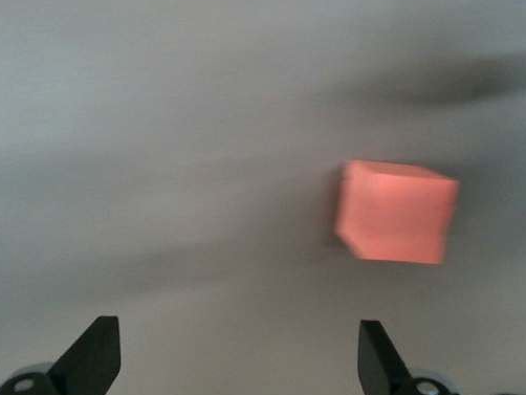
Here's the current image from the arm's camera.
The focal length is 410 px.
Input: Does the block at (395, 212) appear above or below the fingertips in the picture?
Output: above
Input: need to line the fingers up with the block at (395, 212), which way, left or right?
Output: right
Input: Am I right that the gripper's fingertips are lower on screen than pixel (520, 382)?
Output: no
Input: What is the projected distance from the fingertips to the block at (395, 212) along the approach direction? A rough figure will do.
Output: 5 inches
